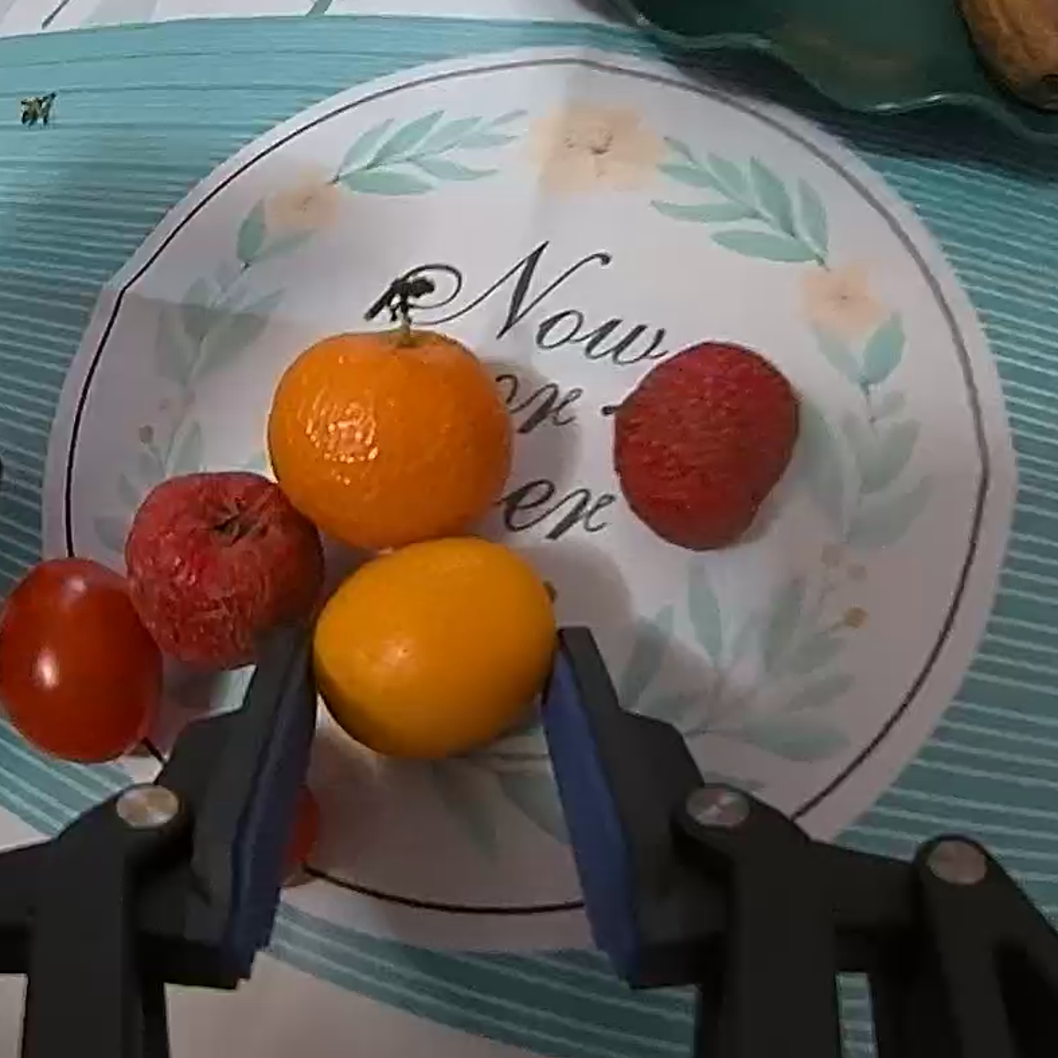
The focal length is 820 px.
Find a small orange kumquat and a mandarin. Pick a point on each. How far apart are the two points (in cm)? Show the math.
Small orange kumquat: at (430, 648), depth ≈ 10.9 cm
Mandarin: at (387, 440), depth ≈ 12.3 cm
Offset in the image plane ≈ 2.9 cm
Depth offset = 12.3 - 10.9 = 1.4 cm
Total distance = √(offset in the image plane² + depth offset²) = √(2.9² + 1.4²) = 3.2 cm
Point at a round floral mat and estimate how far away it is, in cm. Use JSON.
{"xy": [871, 426], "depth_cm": 14.1}
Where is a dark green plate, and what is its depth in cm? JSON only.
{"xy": [871, 47], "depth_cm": 17.8}
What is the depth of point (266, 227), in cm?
19.2
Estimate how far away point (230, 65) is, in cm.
22.8
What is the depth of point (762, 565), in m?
0.135
